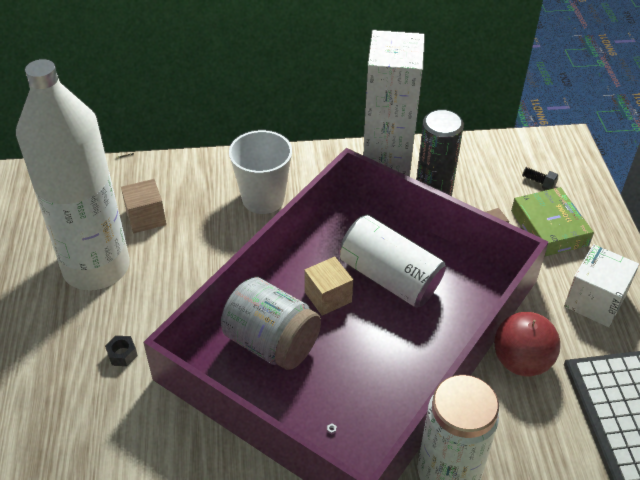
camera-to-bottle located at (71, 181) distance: 95.1 centimetres
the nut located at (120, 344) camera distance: 102.1 centimetres
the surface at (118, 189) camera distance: 121.3 centimetres
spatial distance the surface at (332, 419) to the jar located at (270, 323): 12.9 centimetres
